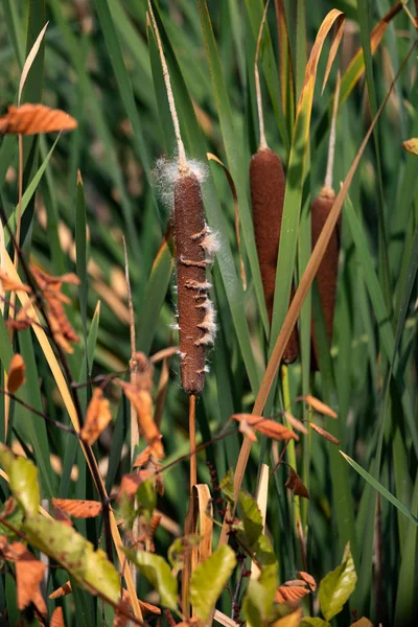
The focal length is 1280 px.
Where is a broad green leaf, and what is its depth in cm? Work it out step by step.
Position in the image: (74, 555)
Opposite edges: (27, 518), (119, 590)
Size in pixels = sqrt((119 - 27)^2 + (590 - 518)^2) = 117 px
Actual size ≈ 8.0 cm
Distance = focal length * actual size / size in pixels = 1280 * 8.0 / 117 = 87.5 cm
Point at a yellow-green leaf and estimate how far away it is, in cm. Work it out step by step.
Position in the image: (212, 578)
Opposite edges: (196, 614), (227, 546)
Size in pixels = sqrt((227 - 196)^2 + (614 - 546)^2) = 75 px
Actual size ≈ 5.1 cm
Distance = focal length * actual size / size in pixels = 1280 * 5.1 / 75 = 87.0 cm
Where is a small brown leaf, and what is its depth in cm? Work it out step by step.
Position in the image: (144, 416)
Opposite edges: (131, 384), (161, 459)
Size in pixels = sqrt((161 - 131)^2 + (459 - 384)^2) = 81 px
Actual size ≈ 5.4 cm
Distance = focal length * actual size / size in pixels = 1280 * 5.4 / 81 = 85.3 cm
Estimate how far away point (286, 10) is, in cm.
124.6
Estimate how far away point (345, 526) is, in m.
1.246
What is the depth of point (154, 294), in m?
1.192
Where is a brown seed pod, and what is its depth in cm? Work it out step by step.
Position in the image: (191, 281)
Opposite edges: (189, 170), (195, 394)
Size in pixels = sqrt((195 - 189)^2 + (394 - 170)^2) = 224 px
Actual size ≈ 19.2 cm
Distance = focal length * actual size / size in pixels = 1280 * 19.2 / 224 = 109.7 cm
